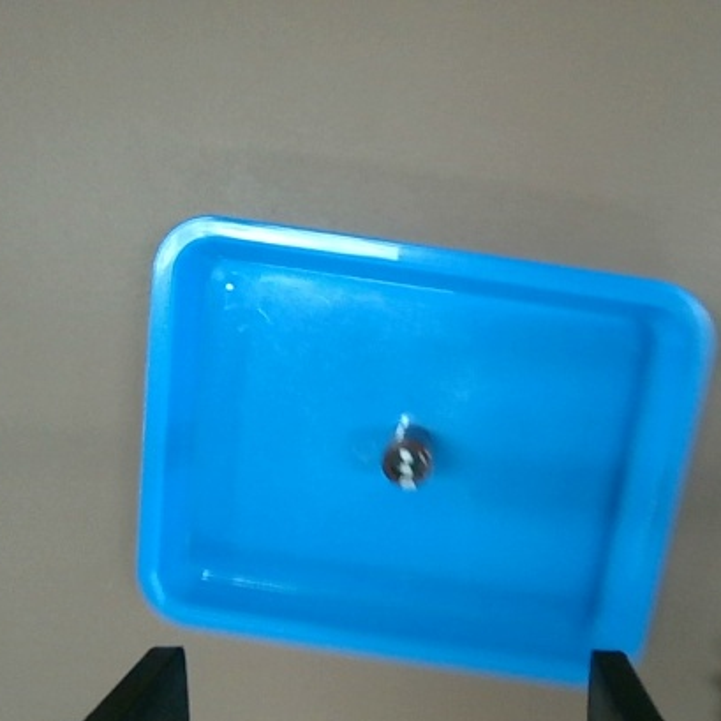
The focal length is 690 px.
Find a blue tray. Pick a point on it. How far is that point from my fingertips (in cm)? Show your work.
Where the fingertips would meet: at (387, 689), depth ≈ 16.4 cm
Blue tray: at (552, 379), depth ≈ 43.7 cm
Forward = object depth - fingertip depth = 43.7 - 16.4 = 27.3 cm
Right of the fingertips ≈ 8.8 cm
Down from the fingertips ≈ -9.5 cm
Total distance = √(forward² + right² + down²) = √(27.3² + 8.8² + (-9.5)²) = 30.2 cm
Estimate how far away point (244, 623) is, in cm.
44.8
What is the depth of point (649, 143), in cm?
40.3
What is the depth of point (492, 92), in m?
0.400
